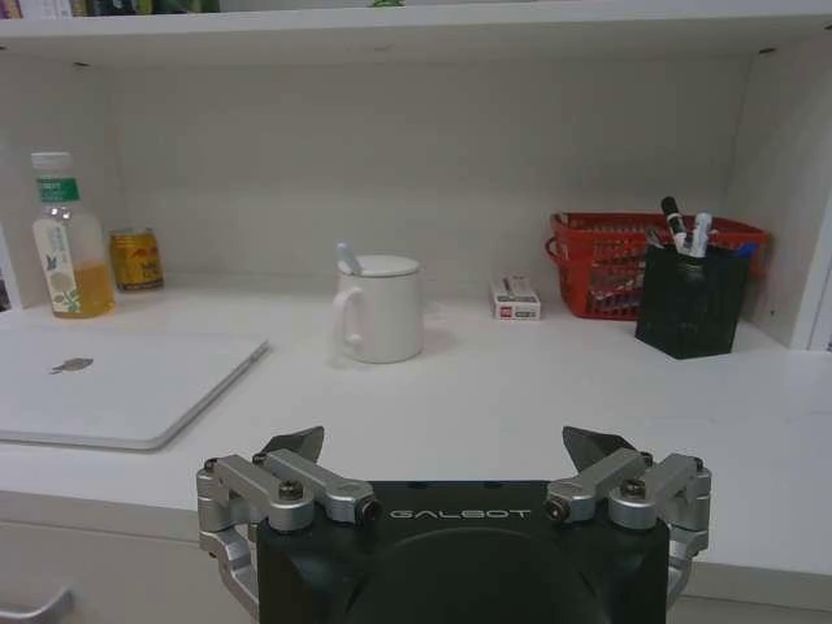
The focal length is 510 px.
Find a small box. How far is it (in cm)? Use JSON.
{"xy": [516, 300], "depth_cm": 65.2}
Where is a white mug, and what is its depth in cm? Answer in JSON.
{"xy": [380, 307], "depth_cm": 50.0}
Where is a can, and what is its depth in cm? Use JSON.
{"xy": [134, 258], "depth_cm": 73.4}
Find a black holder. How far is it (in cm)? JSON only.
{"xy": [689, 298], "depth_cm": 51.6}
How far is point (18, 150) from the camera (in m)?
0.664
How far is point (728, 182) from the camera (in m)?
0.723
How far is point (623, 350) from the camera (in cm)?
55.4
